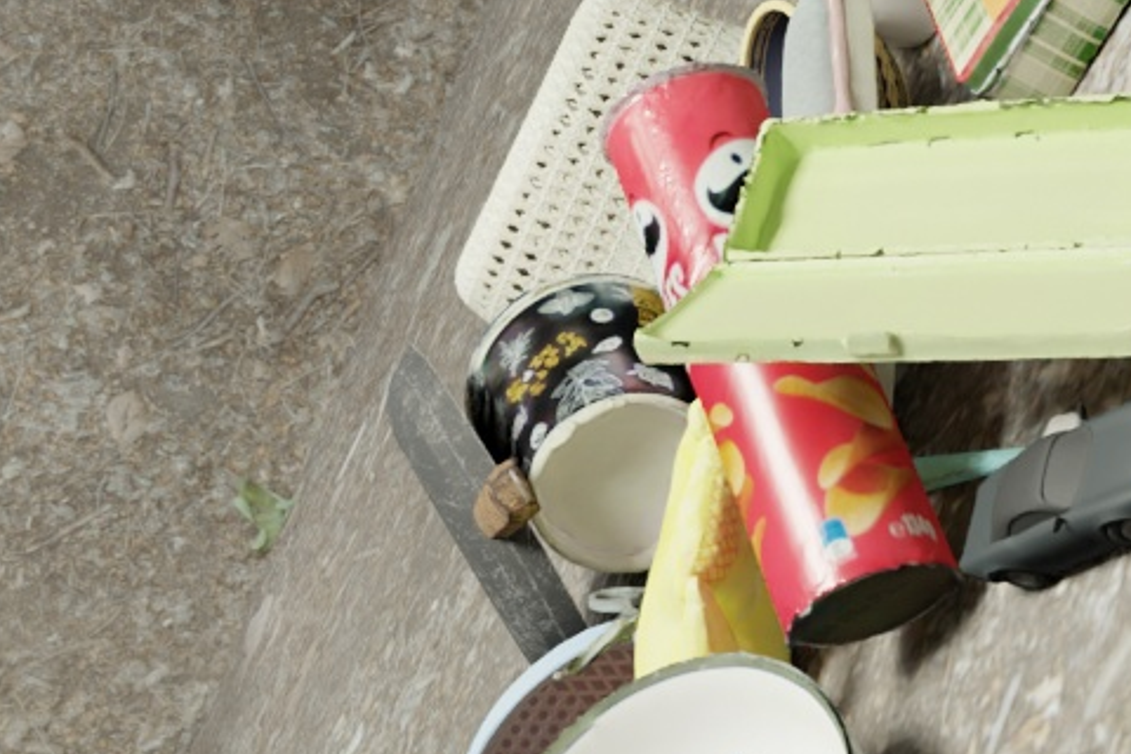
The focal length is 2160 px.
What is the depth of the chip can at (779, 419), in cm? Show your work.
Edge pixels: (650, 79), (883, 634)
True span parallel to the image plane: about 23.2 cm
Span in pixels = sqrt((883 - 650)^2 + (634 - 79)^2) = 602 px
Distance from the camera = focal length * true span / span in pixels = 2160 * 23.2 / 602 = 83.2 cm
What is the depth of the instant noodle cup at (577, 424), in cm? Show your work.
Edge pixels: (596, 274), (598, 573)
True span parallel to the image plane: about 15.6 cm
Span in pixels = sqrt((598 - 596)^2 + (573 - 274)^2) = 299 px
Distance from the camera = focal length * true span / span in pixels = 2160 * 15.6 / 299 = 112.7 cm
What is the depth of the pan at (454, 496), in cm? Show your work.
Edge pixels: (396, 365), (559, 643)
True span parallel to the image plane: about 15.8 cm
Span in pixels = sqrt((559 - 396)^2 + (643 - 365)^2) = 322 px
Distance from the camera = focal length * true span / span in pixels = 2160 * 15.8 / 322 = 106.0 cm
